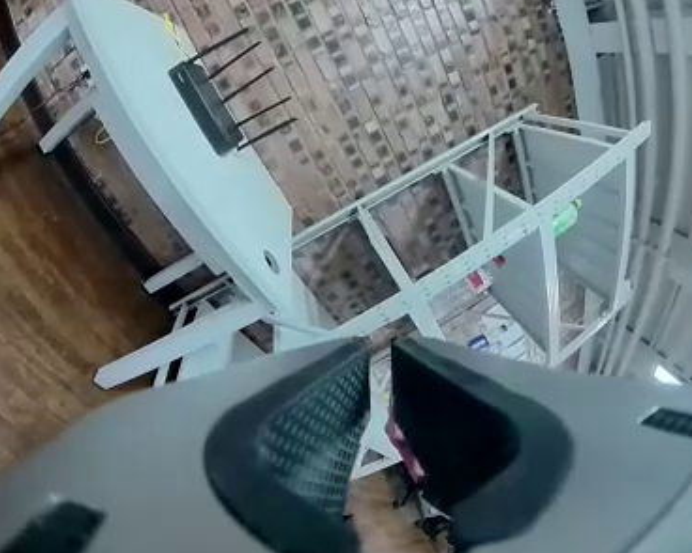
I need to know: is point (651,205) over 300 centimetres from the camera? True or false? false
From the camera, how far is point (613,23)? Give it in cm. approx. 67.8 centimetres
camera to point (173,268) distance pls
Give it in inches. approx. 47.3 inches
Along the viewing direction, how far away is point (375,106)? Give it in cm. approx. 99.1 centimetres
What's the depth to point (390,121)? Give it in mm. approx. 1036 millimetres
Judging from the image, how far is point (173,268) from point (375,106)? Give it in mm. approx. 1110 millimetres
